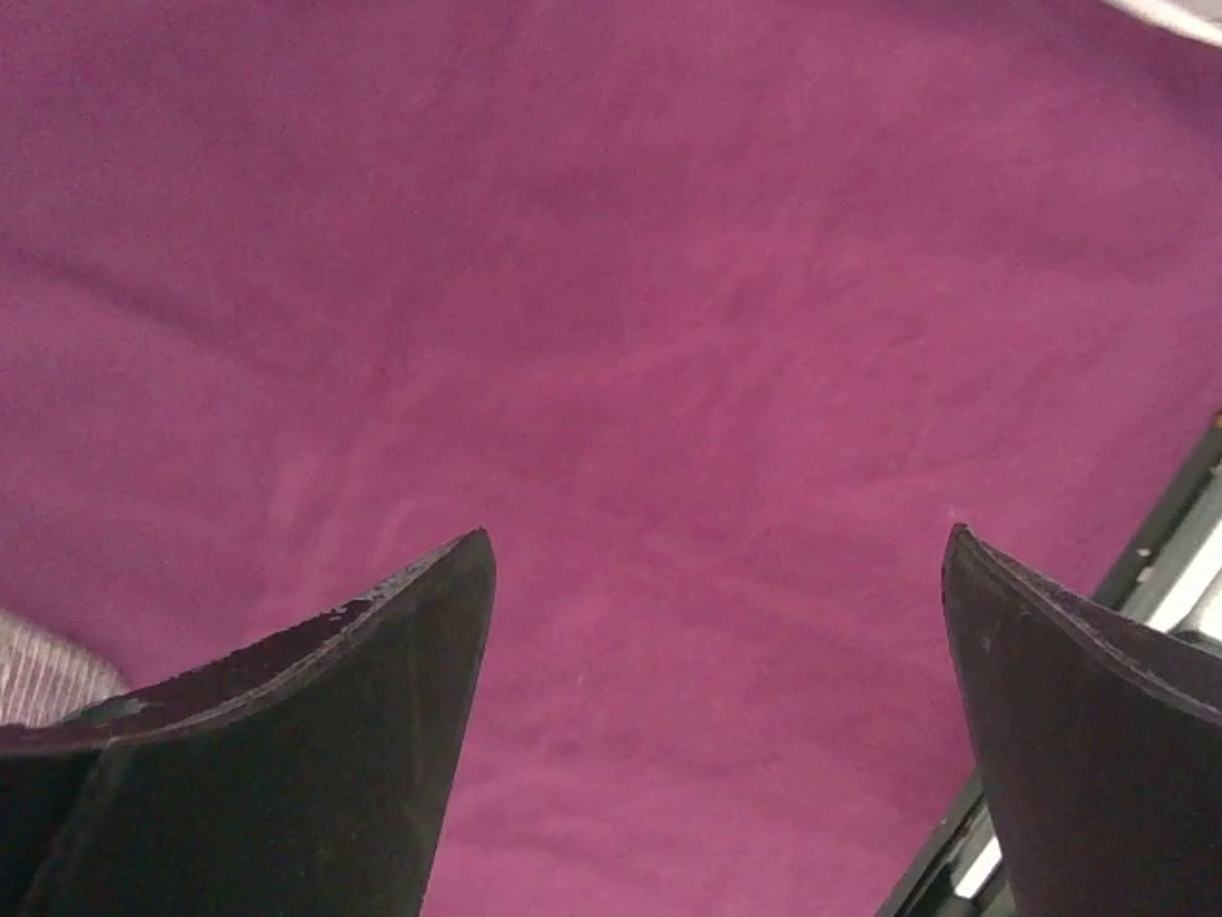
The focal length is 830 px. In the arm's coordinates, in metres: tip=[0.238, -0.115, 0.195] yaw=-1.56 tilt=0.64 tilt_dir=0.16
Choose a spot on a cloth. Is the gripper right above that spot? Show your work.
Cloth: pixel (715, 291)
Spot straight below the gripper: (770, 381)
Gap right in the picture ~ -0.022 m
Gap up in the picture ~ 0.034 m
Picture right, in the arm's axes = (cos(yaw), sin(yaw)) = (cos(-1.56), sin(-1.56)) = (0.011, -1.000)
Picture up, in the arm's axes = (-sin(yaw), cos(yaw)) = (1.000, 0.011)
Move = gap right * picture right + gap up * picture up = -0.022 * (0.011, -1.000) + 0.034 * (1.000, 0.011) = (0.034, 0.022) m
Goal = tip + move = (0.238, -0.115) + (0.034, 0.022) = (0.272, -0.093) m
Distance to move = sqrt(0.034**2 + 0.022**2) = 0.040 m
Lined up (within 0.02 m)? 0.040 >= 0.02, so no
